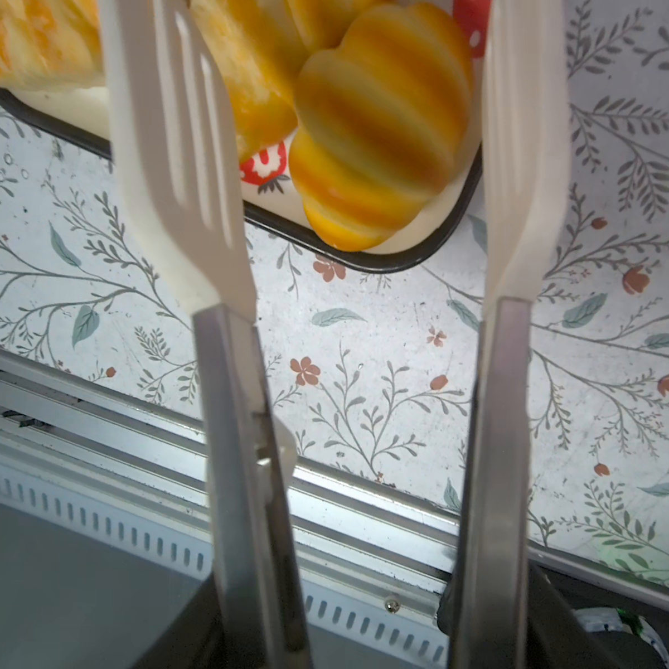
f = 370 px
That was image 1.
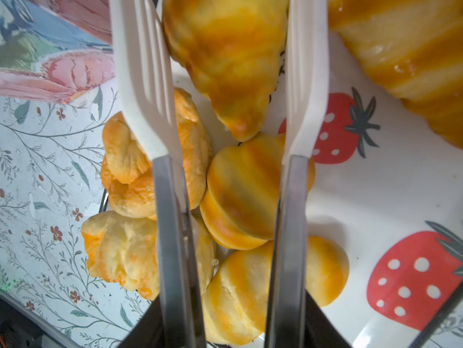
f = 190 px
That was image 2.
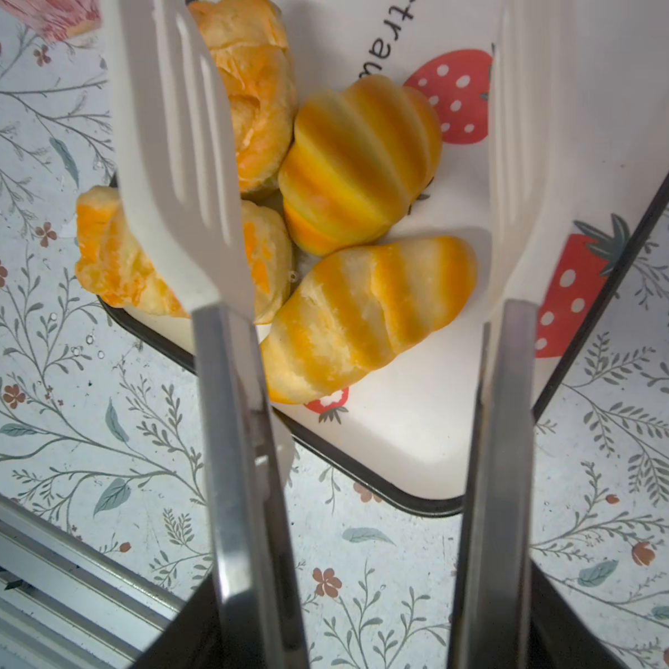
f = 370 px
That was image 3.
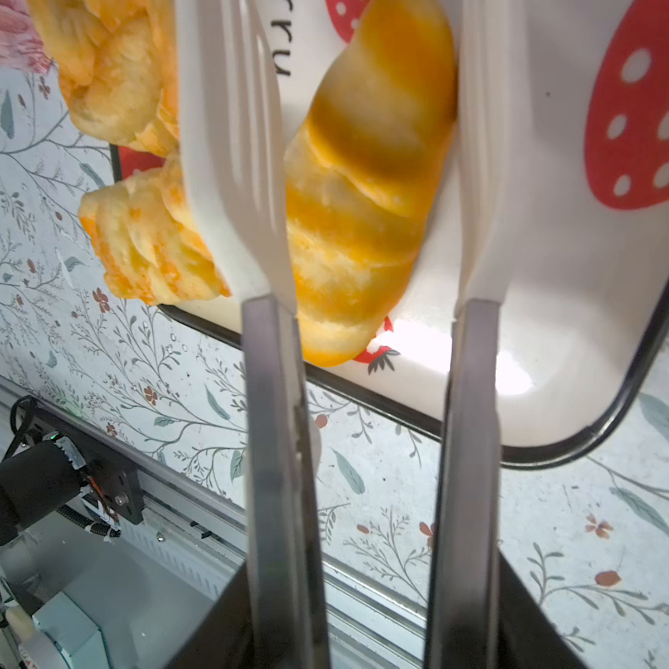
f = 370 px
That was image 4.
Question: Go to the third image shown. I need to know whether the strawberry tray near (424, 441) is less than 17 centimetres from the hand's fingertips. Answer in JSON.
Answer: {"answer": true}

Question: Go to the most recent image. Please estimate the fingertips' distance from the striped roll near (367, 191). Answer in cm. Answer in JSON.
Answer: {"answer_cm": 9.0}

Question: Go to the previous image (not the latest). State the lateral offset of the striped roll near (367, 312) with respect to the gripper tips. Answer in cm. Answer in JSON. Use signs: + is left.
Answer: {"left_cm": 0.2}

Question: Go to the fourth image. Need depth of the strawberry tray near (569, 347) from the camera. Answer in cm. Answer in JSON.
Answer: {"answer_cm": 13.8}

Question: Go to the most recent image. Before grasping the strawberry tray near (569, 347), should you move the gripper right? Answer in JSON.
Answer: {"answer": true}

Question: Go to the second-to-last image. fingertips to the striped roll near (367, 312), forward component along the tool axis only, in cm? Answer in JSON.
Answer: {"answer_cm": 9.9}

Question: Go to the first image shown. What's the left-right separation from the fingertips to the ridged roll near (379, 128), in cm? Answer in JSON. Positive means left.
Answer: {"left_cm": -0.3}

